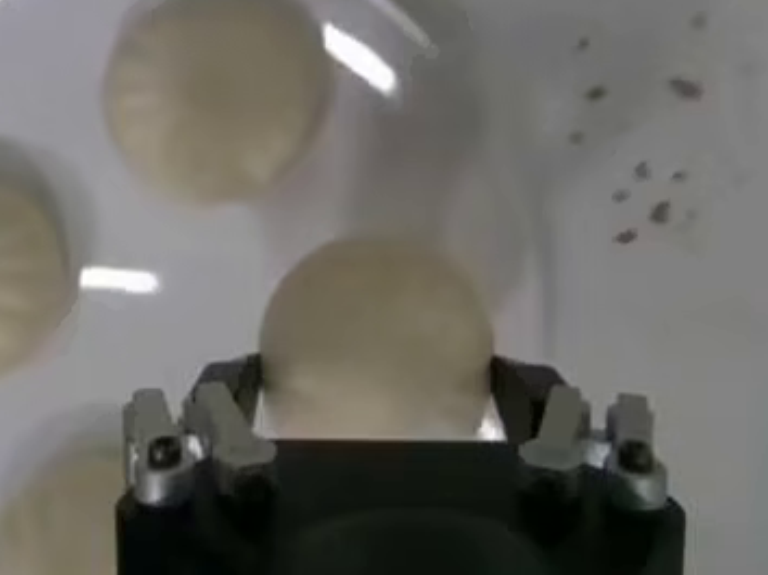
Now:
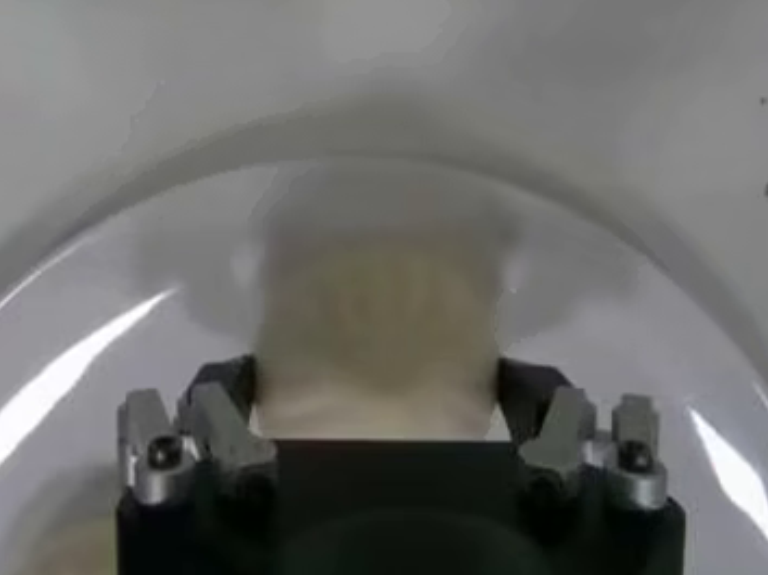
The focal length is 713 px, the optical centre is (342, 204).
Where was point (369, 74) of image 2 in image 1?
out of view
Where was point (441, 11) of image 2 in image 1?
out of view
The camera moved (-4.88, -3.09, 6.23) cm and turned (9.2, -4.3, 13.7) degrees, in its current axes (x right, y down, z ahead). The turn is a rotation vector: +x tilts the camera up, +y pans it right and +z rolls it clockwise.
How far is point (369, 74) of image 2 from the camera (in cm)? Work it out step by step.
Match in image 1: out of view, so can't triangulate
Depth: about 26.0 cm
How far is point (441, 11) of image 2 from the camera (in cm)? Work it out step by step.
Match in image 1: out of view, so can't triangulate
Depth: about 26.4 cm
